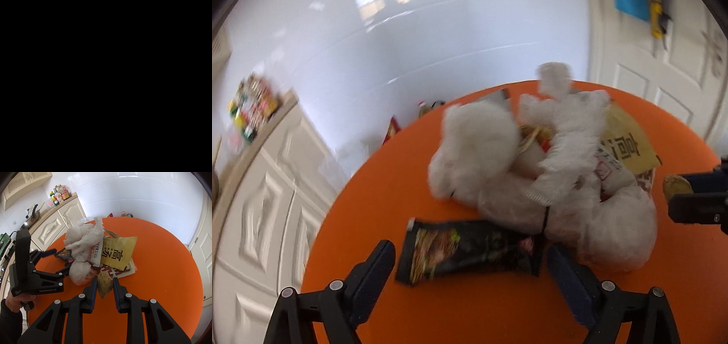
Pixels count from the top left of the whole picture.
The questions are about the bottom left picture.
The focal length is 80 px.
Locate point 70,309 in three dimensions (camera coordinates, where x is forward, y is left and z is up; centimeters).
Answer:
(5.7, 2.9, -4.3)

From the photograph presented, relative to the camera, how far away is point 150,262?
0.15m

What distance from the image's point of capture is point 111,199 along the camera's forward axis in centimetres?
80.7

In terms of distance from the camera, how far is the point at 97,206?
3.057 feet

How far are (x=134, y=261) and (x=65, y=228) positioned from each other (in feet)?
3.01

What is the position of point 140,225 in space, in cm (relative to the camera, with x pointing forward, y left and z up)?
(22.7, -11.7, 10.7)

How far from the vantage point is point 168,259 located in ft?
0.47

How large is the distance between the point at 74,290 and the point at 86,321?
70 mm

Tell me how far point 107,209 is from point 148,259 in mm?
1025

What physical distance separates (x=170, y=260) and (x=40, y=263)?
1.379ft

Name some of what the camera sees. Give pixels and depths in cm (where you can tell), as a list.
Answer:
- pan (31, 218)
- black snack wrapper (63, 254): 22.4 cm
- round orange table (165, 256): 14.9 cm
- yellow packet (117, 251): 15.9 cm

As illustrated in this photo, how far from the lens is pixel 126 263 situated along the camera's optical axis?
0.480ft

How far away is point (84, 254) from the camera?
137mm

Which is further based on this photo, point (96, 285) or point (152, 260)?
point (152, 260)

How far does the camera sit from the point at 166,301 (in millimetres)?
100

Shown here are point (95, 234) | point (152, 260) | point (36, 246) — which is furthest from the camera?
point (36, 246)

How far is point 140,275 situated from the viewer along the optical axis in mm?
145

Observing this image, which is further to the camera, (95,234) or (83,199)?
(83,199)
